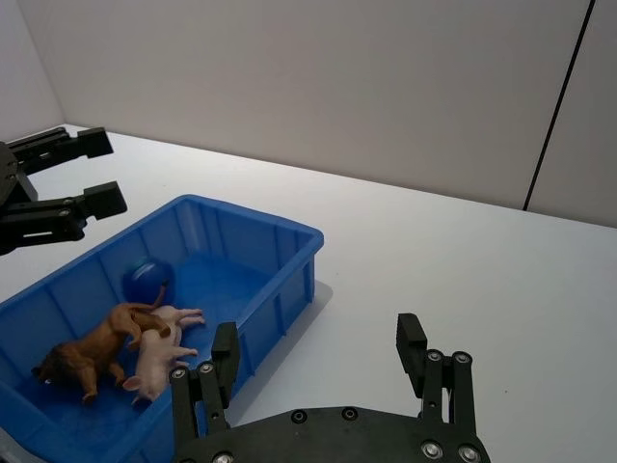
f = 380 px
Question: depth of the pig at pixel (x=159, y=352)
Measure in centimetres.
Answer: about 28.9cm

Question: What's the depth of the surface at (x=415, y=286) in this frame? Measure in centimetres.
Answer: about 38.0cm

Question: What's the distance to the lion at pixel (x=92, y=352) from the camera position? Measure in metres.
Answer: about 0.285m

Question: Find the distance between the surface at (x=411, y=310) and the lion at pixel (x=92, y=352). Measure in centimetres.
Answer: about 27.0cm

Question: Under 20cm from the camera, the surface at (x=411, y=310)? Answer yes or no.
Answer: no

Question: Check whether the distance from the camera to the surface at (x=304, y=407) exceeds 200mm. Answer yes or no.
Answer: yes

